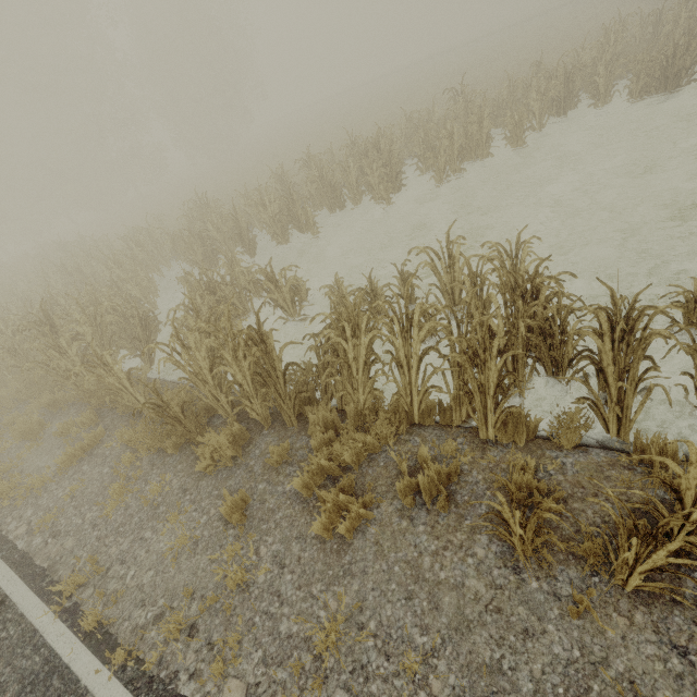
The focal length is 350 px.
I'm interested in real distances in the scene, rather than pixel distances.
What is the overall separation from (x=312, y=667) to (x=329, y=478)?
168 cm

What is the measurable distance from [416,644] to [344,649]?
609 millimetres

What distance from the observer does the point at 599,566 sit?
2.60m

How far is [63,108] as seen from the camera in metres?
28.8

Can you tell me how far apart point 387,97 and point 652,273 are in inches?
1178

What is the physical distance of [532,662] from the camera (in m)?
2.49

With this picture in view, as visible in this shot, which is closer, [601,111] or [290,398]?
[290,398]

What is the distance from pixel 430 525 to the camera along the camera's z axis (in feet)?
11.1

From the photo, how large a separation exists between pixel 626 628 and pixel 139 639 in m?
4.30

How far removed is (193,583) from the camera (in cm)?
378

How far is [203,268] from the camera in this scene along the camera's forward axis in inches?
318

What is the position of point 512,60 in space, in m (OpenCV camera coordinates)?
(9.66, -16.97, 20.53)

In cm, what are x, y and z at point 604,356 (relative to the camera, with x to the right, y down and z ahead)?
(267, 9, 363)

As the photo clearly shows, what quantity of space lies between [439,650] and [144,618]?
3.06 meters

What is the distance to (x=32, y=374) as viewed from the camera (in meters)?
9.06

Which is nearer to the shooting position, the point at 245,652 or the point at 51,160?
the point at 245,652

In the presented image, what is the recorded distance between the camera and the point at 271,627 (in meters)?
3.21

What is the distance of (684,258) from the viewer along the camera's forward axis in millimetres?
5926

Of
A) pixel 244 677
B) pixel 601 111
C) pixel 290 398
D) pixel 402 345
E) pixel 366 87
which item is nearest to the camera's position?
pixel 244 677

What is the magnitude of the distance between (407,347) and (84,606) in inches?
188

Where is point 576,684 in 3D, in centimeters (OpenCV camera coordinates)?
(154, 226, 235)

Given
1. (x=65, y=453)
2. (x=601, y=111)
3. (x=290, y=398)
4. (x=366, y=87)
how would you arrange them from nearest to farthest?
(x=290, y=398) < (x=65, y=453) < (x=601, y=111) < (x=366, y=87)
